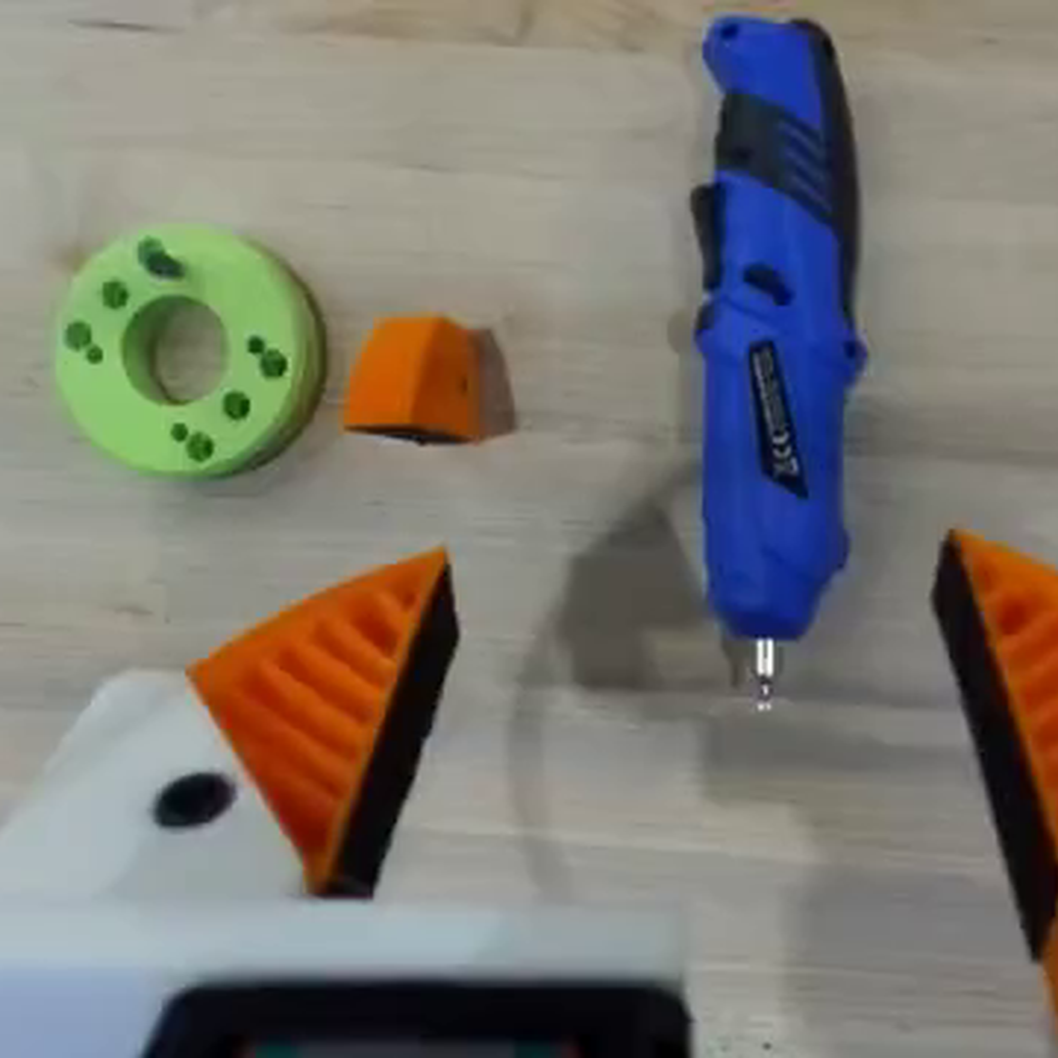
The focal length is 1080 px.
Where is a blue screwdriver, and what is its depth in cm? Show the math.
Position in the image: (777, 324)
Edge pixels: (701, 358), (866, 352)
Apparent span = sqrt((866 - 701)**2 + (358 - 352)**2) = 165 px
Physical span ~ 5.6 cm
Depth = focal length * physical span / apparent span = 1080 * 5.6 / 165 = 36.7 cm
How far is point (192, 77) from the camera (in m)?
0.390
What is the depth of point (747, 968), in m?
0.387
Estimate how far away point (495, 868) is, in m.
0.390
